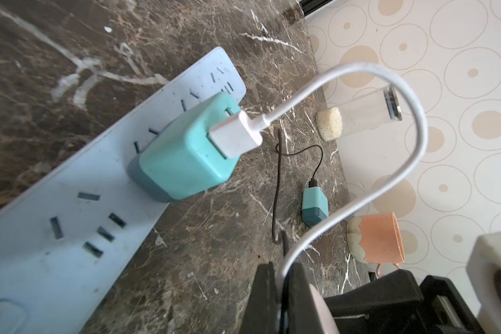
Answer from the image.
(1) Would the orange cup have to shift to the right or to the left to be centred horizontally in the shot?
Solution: left
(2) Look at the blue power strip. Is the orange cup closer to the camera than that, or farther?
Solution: farther
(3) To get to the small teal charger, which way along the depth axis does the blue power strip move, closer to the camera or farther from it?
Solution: farther
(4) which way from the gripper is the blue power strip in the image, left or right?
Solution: left
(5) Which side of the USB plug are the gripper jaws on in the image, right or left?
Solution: right
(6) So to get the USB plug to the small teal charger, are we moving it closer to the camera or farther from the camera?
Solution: farther
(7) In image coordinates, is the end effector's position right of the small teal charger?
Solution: nope
